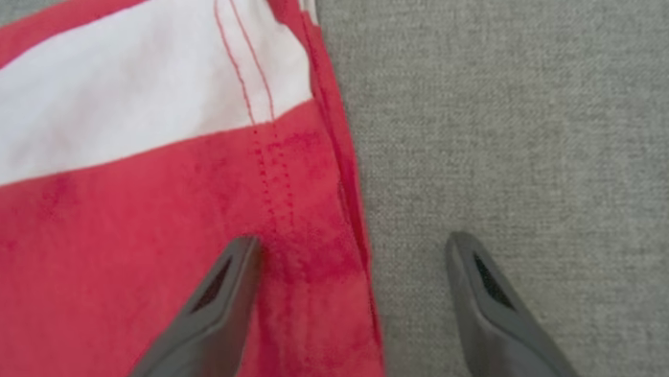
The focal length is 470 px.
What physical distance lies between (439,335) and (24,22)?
0.16 m

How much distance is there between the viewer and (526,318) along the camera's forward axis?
7.7cm

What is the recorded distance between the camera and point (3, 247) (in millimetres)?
129

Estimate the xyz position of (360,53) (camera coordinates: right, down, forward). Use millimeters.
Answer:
(7, -33, 121)

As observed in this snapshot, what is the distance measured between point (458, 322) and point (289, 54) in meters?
0.08

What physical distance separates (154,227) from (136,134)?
0.03m

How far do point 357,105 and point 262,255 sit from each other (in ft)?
0.14

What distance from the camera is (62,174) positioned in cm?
13.2

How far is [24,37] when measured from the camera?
155 mm

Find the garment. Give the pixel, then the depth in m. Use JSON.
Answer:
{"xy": [42, 238], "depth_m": 0.127}

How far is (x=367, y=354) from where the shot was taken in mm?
100

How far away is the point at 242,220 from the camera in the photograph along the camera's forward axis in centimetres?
11.5

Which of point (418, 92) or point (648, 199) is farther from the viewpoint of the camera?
point (418, 92)

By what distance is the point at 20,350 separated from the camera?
0.12 m

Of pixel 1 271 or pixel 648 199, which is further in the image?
pixel 1 271

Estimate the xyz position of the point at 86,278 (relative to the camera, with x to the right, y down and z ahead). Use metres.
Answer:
(-0.063, 0.023, 0.121)

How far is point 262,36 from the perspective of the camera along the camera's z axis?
130 mm
